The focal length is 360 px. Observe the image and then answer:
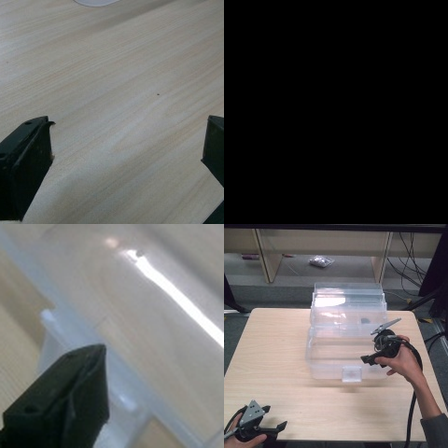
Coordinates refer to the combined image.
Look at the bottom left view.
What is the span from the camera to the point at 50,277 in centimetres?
29.5

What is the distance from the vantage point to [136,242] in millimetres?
285

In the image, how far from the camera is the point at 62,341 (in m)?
0.164

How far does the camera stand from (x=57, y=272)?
29.4 cm

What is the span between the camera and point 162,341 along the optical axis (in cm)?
25.3

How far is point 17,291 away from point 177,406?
0.505 feet

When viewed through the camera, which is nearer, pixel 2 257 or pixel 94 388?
pixel 94 388

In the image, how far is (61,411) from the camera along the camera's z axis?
74 millimetres

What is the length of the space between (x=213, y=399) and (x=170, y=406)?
29 millimetres

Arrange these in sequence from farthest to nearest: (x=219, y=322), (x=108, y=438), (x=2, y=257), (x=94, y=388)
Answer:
(x=2, y=257) > (x=219, y=322) > (x=108, y=438) > (x=94, y=388)

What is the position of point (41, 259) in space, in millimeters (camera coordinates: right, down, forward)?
(-53, -61, 302)

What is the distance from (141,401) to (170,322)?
0.120 metres

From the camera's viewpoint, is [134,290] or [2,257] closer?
[134,290]

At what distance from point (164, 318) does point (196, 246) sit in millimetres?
64

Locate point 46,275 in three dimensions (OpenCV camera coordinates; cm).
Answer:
(-4.8, -4.7, 29.6)

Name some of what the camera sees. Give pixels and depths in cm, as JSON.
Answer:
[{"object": "box", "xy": [193, 251], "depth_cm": 26.9}]

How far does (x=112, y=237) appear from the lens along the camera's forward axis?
0.957ft

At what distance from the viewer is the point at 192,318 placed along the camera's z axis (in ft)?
0.828
